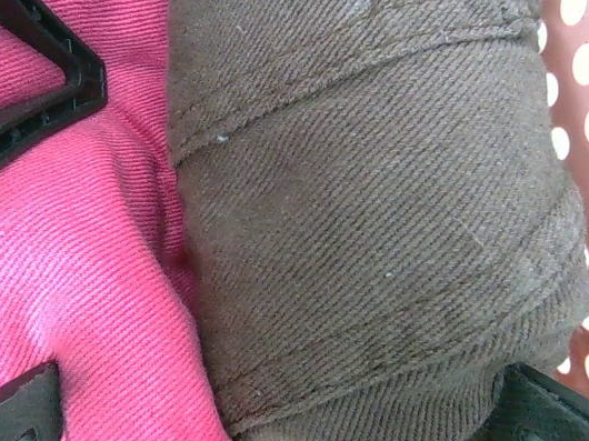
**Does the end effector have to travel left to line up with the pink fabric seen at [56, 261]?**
yes

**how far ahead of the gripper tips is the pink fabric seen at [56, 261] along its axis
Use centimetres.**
1.5 cm

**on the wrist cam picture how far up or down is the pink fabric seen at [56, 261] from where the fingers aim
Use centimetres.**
2.2 cm up

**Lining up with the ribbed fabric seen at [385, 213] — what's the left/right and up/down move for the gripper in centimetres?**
1.9 cm right, 4.0 cm up

